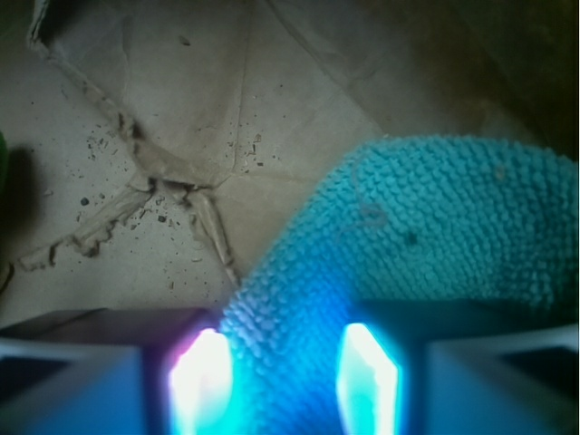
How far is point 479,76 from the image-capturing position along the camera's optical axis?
73mm

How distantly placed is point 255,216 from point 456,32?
0.233ft

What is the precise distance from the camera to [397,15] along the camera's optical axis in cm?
7.7

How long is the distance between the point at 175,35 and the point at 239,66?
0.019 metres

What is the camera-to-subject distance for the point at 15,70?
0.077 m

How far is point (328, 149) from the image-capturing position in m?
0.082

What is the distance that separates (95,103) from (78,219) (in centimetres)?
3.2

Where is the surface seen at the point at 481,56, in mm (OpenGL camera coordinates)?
(53, 42, -72)

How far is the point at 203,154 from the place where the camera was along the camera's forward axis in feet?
0.257

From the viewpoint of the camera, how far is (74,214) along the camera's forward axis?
0.246ft

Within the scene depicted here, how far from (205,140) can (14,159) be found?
53 millimetres

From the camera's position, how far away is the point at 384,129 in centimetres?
8.3

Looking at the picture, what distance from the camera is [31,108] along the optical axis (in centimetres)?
7.7

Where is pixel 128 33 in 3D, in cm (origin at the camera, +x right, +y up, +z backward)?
(-4.0, 5.1, -7.7)

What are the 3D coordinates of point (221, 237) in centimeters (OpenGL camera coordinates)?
(-1.3, -0.4, -7.5)

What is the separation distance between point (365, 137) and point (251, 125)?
3.2cm

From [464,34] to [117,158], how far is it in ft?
0.318

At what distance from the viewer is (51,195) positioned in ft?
0.247
